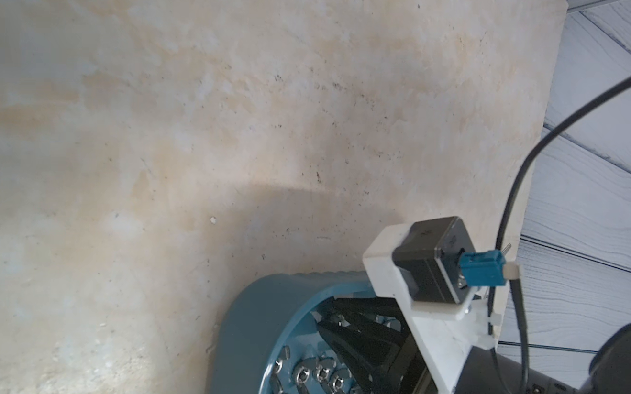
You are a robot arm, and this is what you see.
Prompt: Find the depth of pixel (260, 183). Answer in centimeters. Answer in a sentence.
Response: Pixel (260, 183) sits about 20.7 cm away.

Prompt: Which one's nearer, pixel (92, 314) or pixel (188, 56)? Tell me briefly.
Response: Looks like pixel (92, 314).

Prompt: Guess how far pixel (464, 270) is from the lens. Answer in centimeters. Answer in a sentence.
Response: I'd say 15.0 cm.

Prompt: How far is pixel (538, 248) beyond pixel (406, 250) as seen from the camera, in centimeters? Answer in a sentence.
Response: Depth difference is 53.2 cm.

Prompt: From the camera, how far is pixel (293, 30), in centimeters? Answer in a sentence.
Response: It's about 21.3 cm away.

Prompt: I want to know how far pixel (406, 250) is from pixel (260, 183). Answer in centimeters. Answer in a sentence.
Response: I get 10.1 cm.

